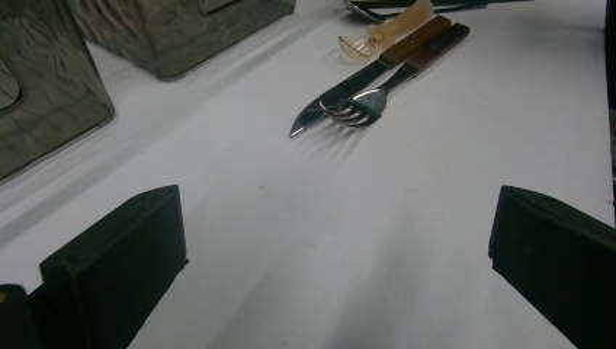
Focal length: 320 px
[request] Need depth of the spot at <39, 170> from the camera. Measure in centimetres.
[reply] 15.4 centimeters
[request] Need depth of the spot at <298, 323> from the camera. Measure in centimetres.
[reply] 12.2 centimeters
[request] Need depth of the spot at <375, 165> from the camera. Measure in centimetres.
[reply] 17.8 centimeters
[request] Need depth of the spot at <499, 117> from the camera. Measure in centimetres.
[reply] 21.8 centimeters
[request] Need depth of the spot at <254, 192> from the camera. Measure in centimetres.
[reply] 15.9 centimeters
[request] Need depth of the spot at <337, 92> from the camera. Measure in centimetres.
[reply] 21.0 centimeters
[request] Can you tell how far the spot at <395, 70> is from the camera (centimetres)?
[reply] 23.6 centimeters
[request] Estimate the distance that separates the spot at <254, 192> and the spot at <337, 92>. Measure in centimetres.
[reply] 9.4 centimeters
